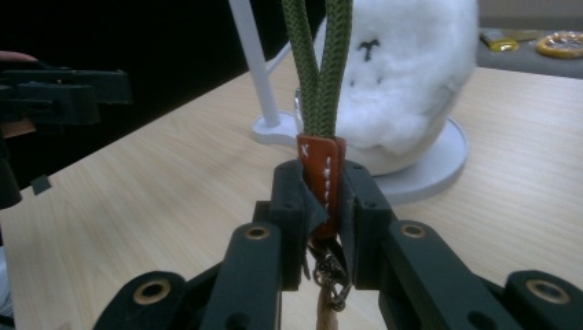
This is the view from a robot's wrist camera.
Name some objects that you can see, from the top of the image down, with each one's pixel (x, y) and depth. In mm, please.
- white plush toy: [409, 61], 205 mm
- white desk lamp: [442, 165], 280 mm

